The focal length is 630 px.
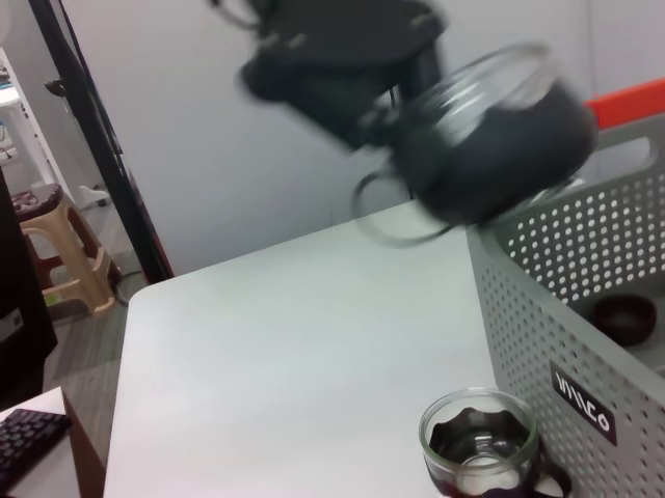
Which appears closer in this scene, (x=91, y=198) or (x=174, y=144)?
(x=174, y=144)

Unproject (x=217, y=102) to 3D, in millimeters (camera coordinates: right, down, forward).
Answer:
(-168, -209, 877)

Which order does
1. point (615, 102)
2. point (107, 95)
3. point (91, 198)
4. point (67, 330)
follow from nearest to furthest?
point (615, 102), point (107, 95), point (67, 330), point (91, 198)

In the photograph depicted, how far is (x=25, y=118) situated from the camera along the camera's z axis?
11.034ft

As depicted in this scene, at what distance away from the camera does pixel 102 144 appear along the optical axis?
118.2cm

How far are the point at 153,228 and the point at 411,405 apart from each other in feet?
1.90

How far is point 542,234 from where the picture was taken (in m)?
0.50

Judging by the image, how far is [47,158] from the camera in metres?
3.44

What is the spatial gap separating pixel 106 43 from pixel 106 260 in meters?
1.99

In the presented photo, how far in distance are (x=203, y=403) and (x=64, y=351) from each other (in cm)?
188.0

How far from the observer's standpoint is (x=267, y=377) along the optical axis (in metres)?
0.58

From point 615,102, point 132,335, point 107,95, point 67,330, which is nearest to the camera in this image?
point 615,102

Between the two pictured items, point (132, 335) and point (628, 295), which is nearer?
point (628, 295)

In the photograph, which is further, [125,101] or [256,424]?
[125,101]

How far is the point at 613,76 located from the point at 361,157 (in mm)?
356

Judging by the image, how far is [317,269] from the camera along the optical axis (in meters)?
0.75

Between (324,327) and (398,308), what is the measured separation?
0.08 metres

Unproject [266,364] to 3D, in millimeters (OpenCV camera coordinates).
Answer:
(-69, 108, 603)

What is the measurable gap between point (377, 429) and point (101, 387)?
5.555 ft

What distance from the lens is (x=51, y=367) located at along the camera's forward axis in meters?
2.16

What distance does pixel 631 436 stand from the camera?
298mm

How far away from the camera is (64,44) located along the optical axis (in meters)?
1.09

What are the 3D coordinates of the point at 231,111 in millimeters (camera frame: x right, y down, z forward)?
(-151, -198, 886)
